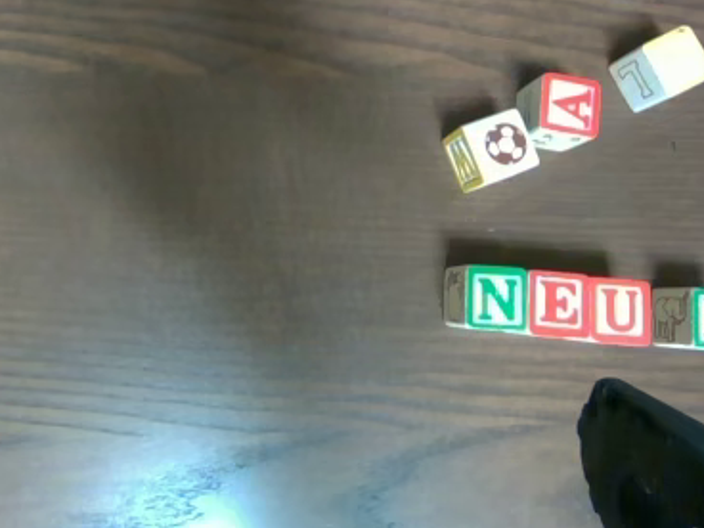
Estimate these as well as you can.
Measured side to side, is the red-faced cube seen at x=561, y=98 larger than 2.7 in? Nope
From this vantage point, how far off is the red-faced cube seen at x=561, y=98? Around 306 mm
